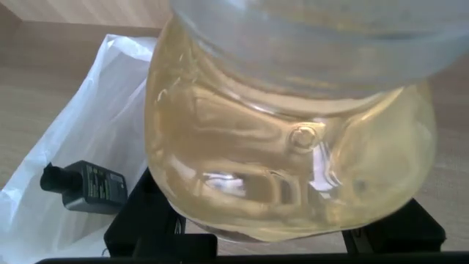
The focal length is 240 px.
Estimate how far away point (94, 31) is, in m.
0.650
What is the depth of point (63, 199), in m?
0.329
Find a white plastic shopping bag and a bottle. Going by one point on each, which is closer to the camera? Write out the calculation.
White plastic shopping bag: at (93, 134), depth ≈ 41.9 cm
Bottle: at (91, 188), depth ≈ 34.4 cm
Comparison: 34.4 < 41.9
Answer: bottle
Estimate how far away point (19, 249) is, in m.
0.309
